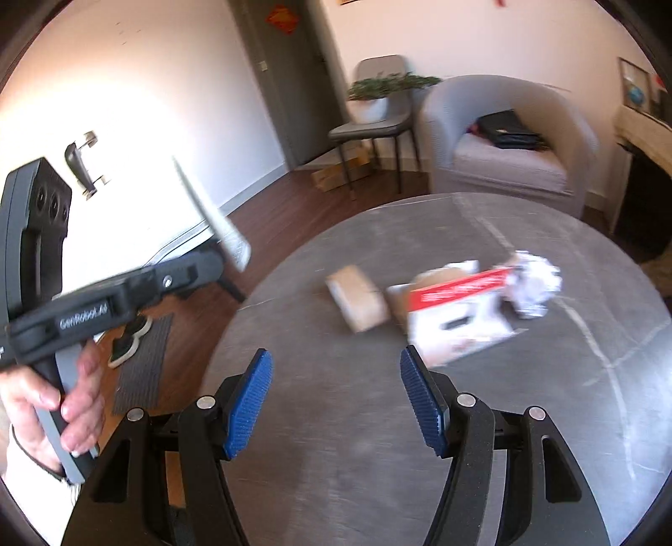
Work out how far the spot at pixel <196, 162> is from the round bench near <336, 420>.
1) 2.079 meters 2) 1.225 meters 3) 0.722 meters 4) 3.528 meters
1
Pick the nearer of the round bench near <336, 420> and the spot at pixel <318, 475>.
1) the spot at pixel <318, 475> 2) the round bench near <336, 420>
1
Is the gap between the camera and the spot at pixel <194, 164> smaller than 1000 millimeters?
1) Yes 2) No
2
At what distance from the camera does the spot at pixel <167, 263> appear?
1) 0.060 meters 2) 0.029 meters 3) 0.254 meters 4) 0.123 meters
4
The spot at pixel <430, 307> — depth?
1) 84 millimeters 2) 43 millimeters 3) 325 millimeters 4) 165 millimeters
4
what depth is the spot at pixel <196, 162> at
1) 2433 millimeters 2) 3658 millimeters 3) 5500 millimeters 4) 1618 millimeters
4
